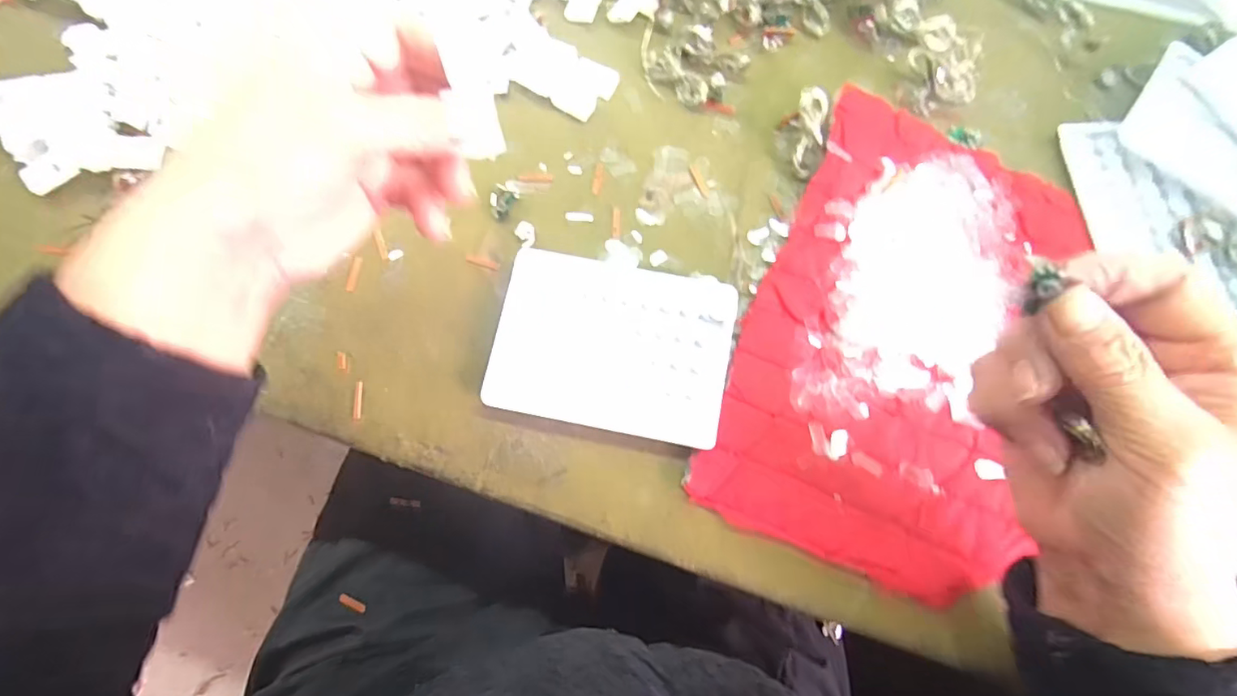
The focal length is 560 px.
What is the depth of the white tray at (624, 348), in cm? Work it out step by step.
Edges: (498, 322), (728, 369)
Actual size ≈ 13.6 cm
Size in pixels = √((728 - 498)² + (369 - 322)²) = 235 px
Depth = focal length · actual size / size in pixels = 560 · 13.6 / 235 = 32.4 cm
